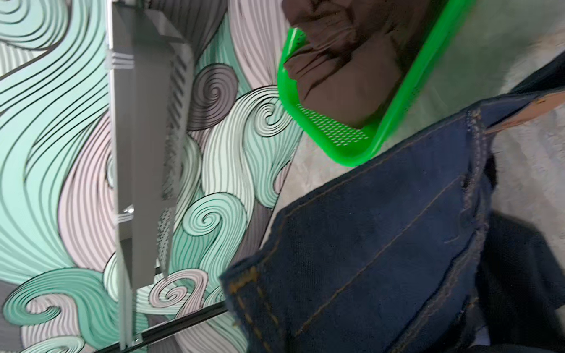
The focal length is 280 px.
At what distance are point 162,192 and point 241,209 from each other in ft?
1.328

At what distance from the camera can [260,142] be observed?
661 millimetres

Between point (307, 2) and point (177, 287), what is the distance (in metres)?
0.765

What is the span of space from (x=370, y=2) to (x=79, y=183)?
1.762 feet

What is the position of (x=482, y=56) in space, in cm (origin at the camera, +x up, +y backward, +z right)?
(14.4, -38.2, 25.6)

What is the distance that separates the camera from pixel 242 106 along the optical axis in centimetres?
57.4

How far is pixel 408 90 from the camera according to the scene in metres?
0.362

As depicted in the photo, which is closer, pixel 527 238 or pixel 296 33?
pixel 527 238

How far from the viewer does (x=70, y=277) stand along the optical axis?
1.889ft

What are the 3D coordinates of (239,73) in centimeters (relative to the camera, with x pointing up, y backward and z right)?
(17.8, -52.7, -7.9)

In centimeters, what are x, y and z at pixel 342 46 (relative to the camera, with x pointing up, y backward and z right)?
(19.0, -45.8, 9.4)

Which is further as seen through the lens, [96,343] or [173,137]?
[96,343]

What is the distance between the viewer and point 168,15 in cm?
40.4

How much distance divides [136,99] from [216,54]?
0.756 feet

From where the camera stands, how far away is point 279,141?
69.4 centimetres

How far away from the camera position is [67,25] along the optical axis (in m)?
0.344

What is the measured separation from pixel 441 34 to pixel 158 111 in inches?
12.66

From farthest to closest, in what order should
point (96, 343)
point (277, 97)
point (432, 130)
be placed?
1. point (96, 343)
2. point (277, 97)
3. point (432, 130)

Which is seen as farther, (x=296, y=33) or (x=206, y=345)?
(x=206, y=345)

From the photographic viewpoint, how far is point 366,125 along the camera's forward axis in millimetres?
487

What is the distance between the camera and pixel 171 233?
0.433 metres

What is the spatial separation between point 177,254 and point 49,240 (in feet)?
0.967

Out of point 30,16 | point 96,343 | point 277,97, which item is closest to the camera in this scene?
point 30,16
